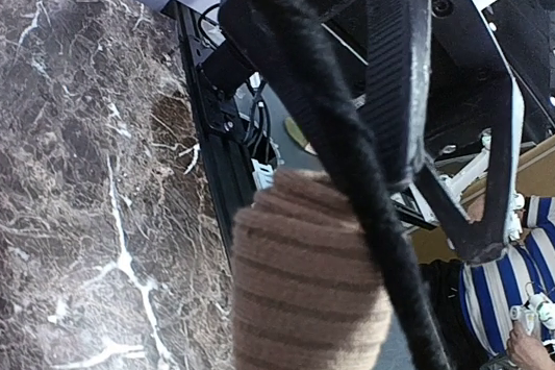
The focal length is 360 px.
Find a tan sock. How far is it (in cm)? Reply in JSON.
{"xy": [312, 311], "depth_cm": 6.1}
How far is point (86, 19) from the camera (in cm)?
33.0
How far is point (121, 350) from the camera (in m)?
0.21
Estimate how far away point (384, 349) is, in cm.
48.8
